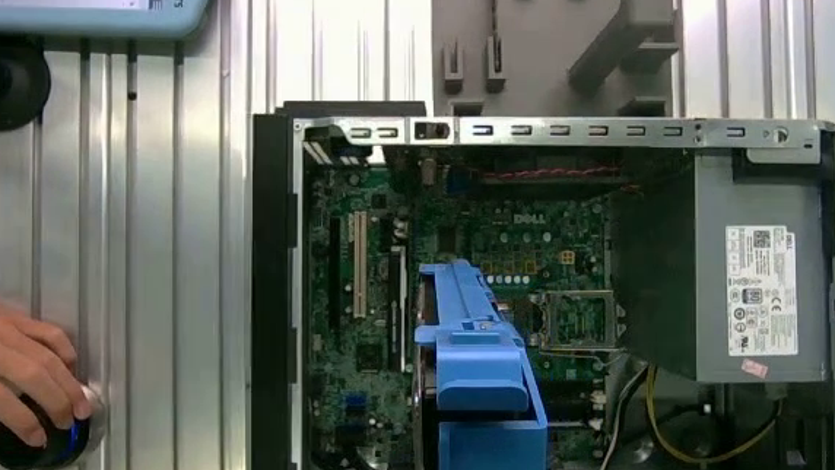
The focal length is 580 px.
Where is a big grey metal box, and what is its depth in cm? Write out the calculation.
Pixel: (723, 276)
Opposite edges: (723, 151), (723, 381)
Apparent size = 381 − 151 = 230 px
Physical size ≈ 13.8 cm
Depth = focal length × physical size ÷ apparent size = 580 × 13.8 ÷ 230 = 34.8 cm
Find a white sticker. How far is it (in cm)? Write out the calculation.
Pixel: (759, 251)
Opposite edges: (760, 227), (763, 355)
Apparent size = √((763 − 760)² + (355 − 227)²) = 128 px
Physical size ≈ 7.7 cm
Depth = focal length × physical size ÷ apparent size = 580 × 7.7 ÷ 128 = 34.9 cm
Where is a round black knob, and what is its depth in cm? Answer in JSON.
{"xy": [13, 453], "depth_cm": 43.4}
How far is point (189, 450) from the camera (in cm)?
49.0
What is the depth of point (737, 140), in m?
0.33
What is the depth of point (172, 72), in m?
0.50
